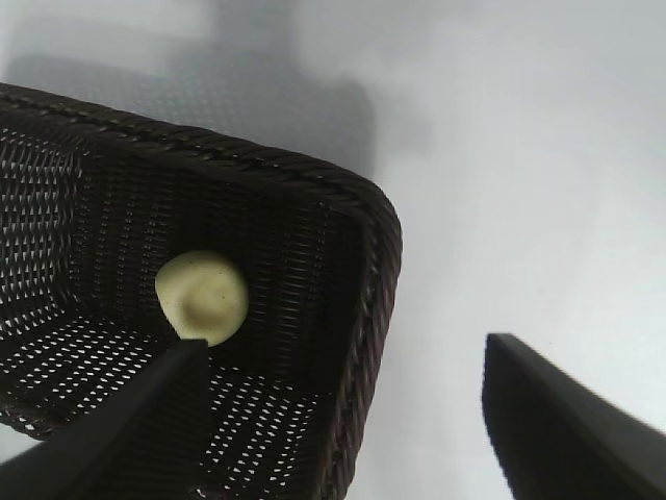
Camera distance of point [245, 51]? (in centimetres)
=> Approximately 34.9 cm
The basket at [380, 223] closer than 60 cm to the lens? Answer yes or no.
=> Yes
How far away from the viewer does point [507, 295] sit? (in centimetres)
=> Approximately 31.3 cm
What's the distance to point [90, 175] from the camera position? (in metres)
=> Approximately 0.382 m
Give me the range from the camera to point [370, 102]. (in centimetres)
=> Approximately 32.8 cm
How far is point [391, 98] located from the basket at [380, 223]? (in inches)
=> Approximately 4.8 in
